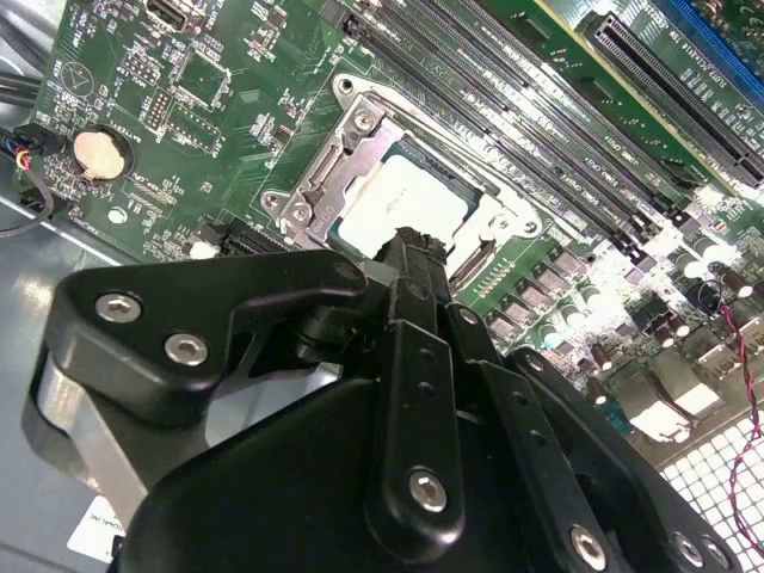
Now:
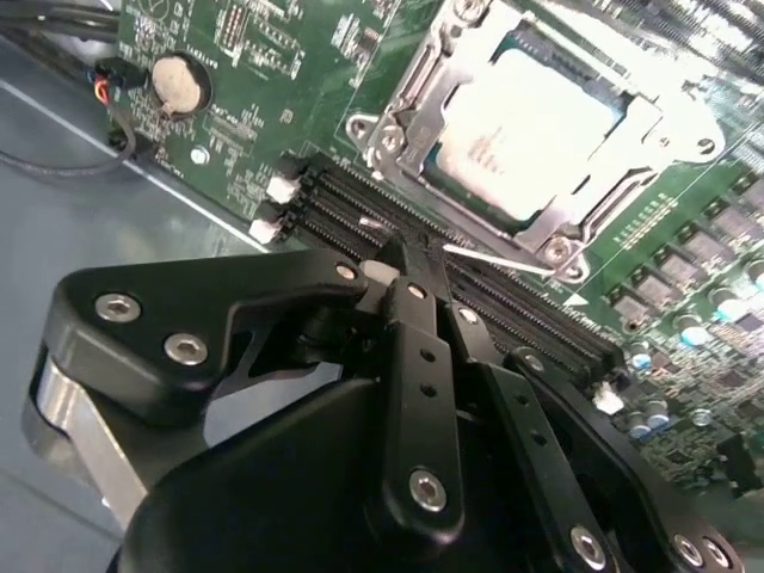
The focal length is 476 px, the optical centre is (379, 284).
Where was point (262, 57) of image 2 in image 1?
[185, 138]
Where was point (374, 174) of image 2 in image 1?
[285, 239]
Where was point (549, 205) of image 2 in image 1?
hidden
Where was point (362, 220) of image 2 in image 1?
hidden
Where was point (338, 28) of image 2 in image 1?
[256, 122]
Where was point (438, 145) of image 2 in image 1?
[340, 219]
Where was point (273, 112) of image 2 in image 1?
[194, 183]
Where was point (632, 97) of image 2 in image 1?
[481, 192]
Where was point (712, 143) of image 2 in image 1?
[534, 225]
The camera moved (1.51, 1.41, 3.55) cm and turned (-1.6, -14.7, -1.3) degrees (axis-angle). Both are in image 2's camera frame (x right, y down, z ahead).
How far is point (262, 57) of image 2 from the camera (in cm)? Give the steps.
Match in image 1: (185, 138)
Lens distortion: small
Corrected for the turn = (185, 138) rotated by (1.6, 14.7, 1.3) degrees = (319, 131)
Shift in y = 131 − 57 = 74 px
Pixels from centre = 131 − 284 = -153 px
Depth = (focal length × move down − pixels from centre × move ahead) ÷ shift = (476 × 1.41 − (-153) × 3.55) ÷ 74 = (671.16 − (-543.15)) ÷ 74 = 1214.31 ÷ 74 = 16.4 cm
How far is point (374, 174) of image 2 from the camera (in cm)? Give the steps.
Match in image 1: (285, 239)
Lens distortion: small
Corrected for the turn = (285, 239) rotated by (1.6, 14.7, 1.3) degrees = (409, 226)
Shift in y = 226 − 174 = 52 px
Pixels from centre = 226 − 284 = -58 px
Depth = (focal length × move down − pixels from centre × move ahead) ÷ shift = (476 × 1.41 − (-58) × 3.55) ÷ 52 = (671.16 − (-205.9)) ÷ 52 = 877.06 ÷ 52 = 16.9 cm
